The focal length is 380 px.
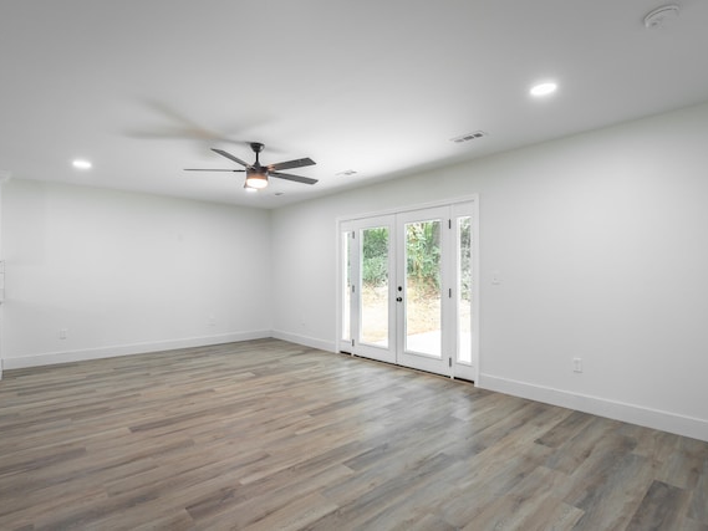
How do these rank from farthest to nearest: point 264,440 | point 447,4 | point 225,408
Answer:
point 225,408 > point 264,440 > point 447,4

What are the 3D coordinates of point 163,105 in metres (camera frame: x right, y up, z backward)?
(-1.55, 1.30, -3.06)

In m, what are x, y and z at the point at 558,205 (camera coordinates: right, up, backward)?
(2.08, 0.61, -3.95)

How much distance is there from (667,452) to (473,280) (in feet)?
7.43

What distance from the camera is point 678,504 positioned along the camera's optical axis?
7.52 ft

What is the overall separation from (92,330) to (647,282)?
715 centimetres

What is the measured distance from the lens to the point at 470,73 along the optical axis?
8.79 ft

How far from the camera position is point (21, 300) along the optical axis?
208 inches

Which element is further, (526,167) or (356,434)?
(526,167)

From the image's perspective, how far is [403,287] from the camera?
17.9 ft

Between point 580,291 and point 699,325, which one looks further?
point 580,291

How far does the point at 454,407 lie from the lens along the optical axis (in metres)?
3.84

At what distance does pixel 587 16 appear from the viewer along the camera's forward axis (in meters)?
2.09

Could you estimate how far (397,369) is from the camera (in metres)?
5.31

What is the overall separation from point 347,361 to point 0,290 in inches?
186

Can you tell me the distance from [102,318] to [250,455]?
4.54 metres

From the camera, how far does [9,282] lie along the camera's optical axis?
5.22 metres

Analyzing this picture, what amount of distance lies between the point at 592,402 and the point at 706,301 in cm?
128

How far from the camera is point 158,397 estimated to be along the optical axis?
4096 millimetres

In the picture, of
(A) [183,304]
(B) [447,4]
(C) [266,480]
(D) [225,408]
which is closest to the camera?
(B) [447,4]

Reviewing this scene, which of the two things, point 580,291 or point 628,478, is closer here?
point 628,478

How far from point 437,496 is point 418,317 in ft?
9.97

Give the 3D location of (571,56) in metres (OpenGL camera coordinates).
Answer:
(1.38, 1.33, -2.46)
